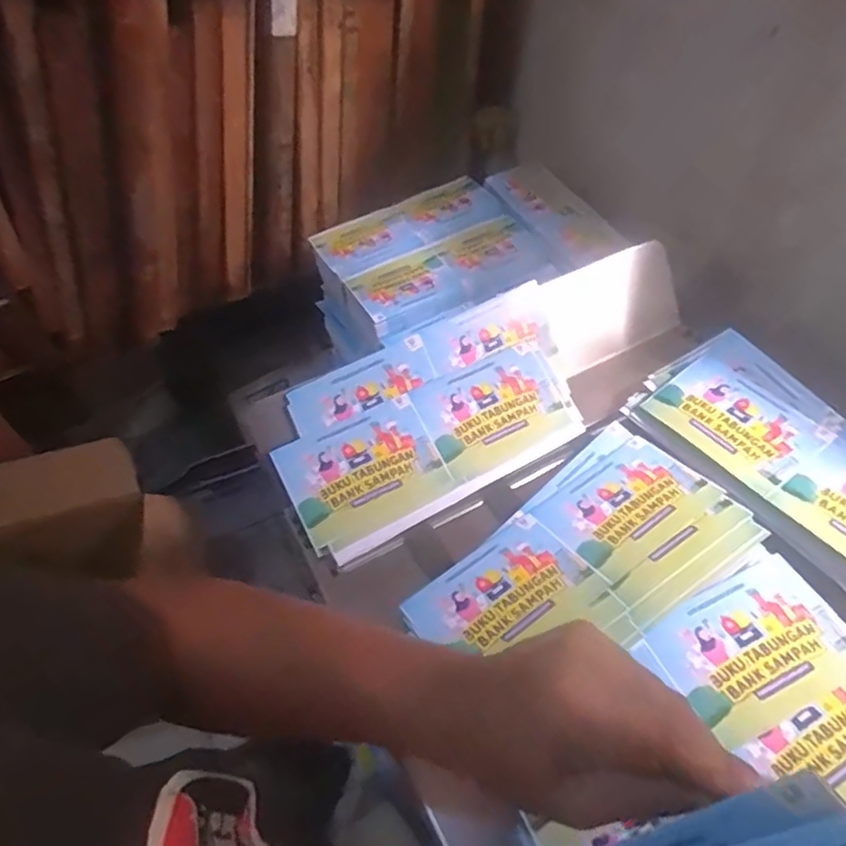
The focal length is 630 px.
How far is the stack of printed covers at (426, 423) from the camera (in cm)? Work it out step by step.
Opposite edges: (282, 487), (558, 358)
True span ≈ 32.1 cm
Span in the image = √((558 - 282)² + (487 - 358)²) = 305 px
Depth = focal length × true span / span in the image = 630 × 32.1 / 305 = 66.3 cm
